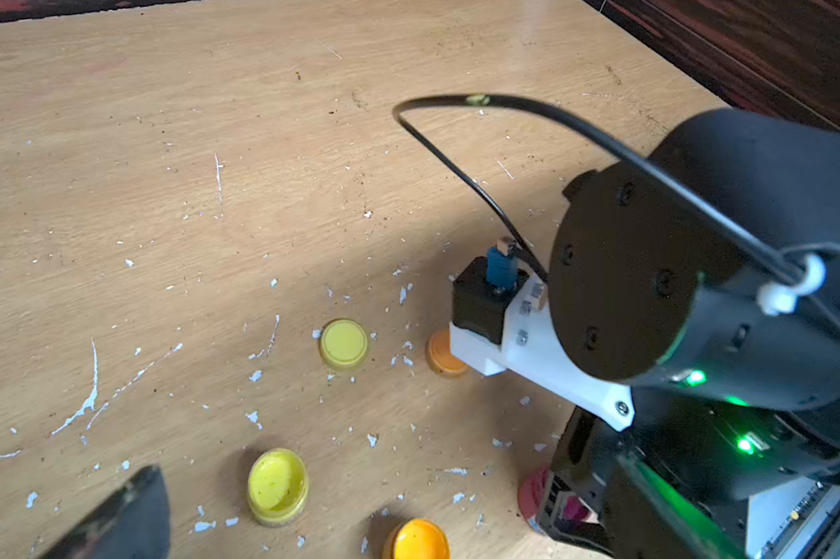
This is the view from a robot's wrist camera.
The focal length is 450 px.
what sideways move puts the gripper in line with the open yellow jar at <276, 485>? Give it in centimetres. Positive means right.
-5.8
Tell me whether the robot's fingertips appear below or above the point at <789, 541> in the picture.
Above.
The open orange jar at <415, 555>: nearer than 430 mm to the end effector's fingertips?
Yes.
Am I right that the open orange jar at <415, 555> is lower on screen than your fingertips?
Yes.
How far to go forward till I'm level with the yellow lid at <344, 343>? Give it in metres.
0.185
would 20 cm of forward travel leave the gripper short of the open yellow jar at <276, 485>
No.
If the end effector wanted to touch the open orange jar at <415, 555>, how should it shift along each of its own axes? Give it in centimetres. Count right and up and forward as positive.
[1.7, -16.2, 7.7]
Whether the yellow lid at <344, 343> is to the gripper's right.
No.
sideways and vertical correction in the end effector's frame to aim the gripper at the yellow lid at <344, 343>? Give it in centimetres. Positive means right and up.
[-2.6, -12.1]
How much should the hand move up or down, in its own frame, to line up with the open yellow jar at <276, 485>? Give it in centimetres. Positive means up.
-14.2
